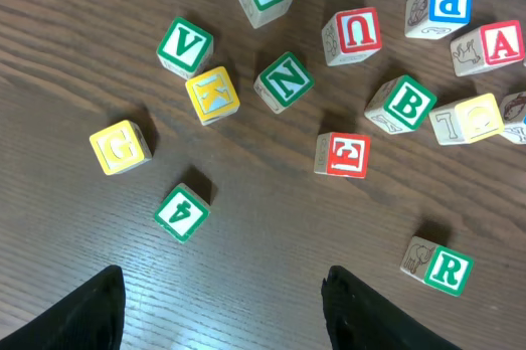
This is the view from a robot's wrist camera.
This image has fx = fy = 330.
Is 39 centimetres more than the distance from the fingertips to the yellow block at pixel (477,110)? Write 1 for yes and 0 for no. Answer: 1
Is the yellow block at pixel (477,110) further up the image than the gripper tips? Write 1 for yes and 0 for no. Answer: 1.
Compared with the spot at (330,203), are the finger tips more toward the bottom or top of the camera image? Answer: The finger tips are closer to the bottom edge than the spot at (330,203).
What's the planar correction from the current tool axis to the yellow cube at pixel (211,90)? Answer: The gripper should go 0.7 centimetres to the left and 2.2 centimetres up.
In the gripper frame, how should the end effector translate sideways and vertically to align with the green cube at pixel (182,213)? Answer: Aligning the claw with the green cube at pixel (182,213) in the end effector's frame takes 2.7 centimetres to the left and 5.6 centimetres down.
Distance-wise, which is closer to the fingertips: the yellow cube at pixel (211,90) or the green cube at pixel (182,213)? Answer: Closest is the green cube.
